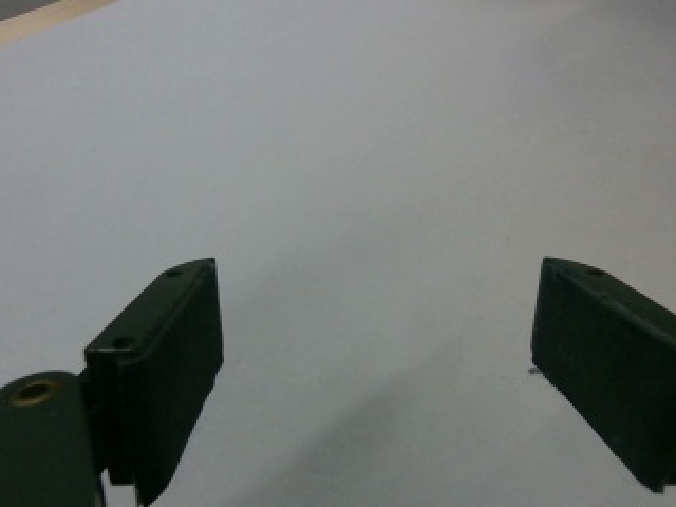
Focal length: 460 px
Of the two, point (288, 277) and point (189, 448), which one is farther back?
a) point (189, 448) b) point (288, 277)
b)
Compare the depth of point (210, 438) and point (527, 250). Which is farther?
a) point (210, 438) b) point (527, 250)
b)
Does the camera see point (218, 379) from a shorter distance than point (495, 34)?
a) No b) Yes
b)
